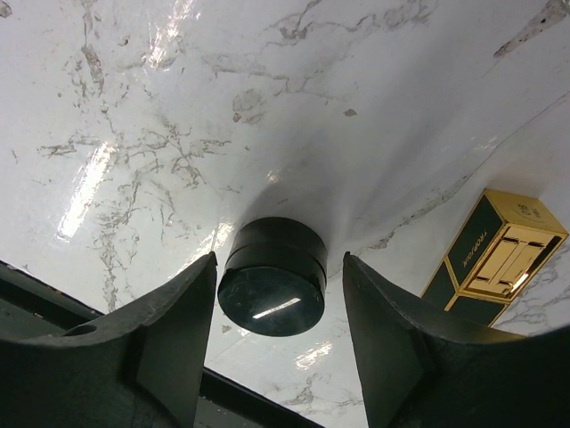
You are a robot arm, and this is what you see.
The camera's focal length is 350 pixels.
The distance of the gold-and-black lipstick at (x=493, y=259) from the spot at (x=346, y=132) is about 7.3 cm.
The camera's distance to the small round black compact at (x=272, y=295) comes out to 14.0 cm.
The camera depth at the gold-and-black lipstick at (x=493, y=259) is 13.1 cm.
